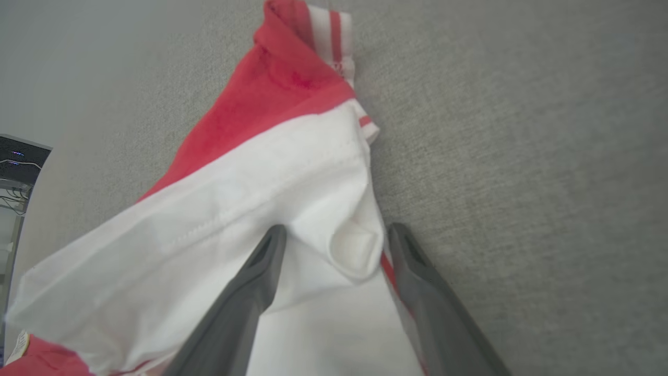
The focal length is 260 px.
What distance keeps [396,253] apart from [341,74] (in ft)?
0.23

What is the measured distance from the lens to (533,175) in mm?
70

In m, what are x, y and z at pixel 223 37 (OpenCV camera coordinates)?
(-0.072, -0.099, 0.168)

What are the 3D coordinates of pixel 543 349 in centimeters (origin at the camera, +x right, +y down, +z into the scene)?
(5.3, 4.1, 6.2)

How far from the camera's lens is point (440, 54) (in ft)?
0.29

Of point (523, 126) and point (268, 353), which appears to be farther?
point (268, 353)

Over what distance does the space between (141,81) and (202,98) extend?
0.13 meters

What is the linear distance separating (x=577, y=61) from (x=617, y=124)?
21mm

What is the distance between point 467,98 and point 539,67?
21 mm

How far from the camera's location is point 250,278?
0.07m

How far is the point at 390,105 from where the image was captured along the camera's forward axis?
9.5 centimetres

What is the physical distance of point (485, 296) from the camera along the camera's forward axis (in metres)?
0.07

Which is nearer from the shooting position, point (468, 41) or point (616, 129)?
point (616, 129)

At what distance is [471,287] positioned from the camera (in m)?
0.07

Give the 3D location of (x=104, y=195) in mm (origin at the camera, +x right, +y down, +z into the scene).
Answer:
(-198, 8, 217)

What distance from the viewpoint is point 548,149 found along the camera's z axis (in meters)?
0.07

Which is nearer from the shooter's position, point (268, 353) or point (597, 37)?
point (597, 37)

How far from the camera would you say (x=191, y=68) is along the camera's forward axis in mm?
181

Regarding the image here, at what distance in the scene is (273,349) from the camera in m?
0.10

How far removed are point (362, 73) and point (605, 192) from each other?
0.09 meters

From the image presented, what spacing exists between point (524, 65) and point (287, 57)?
0.08m
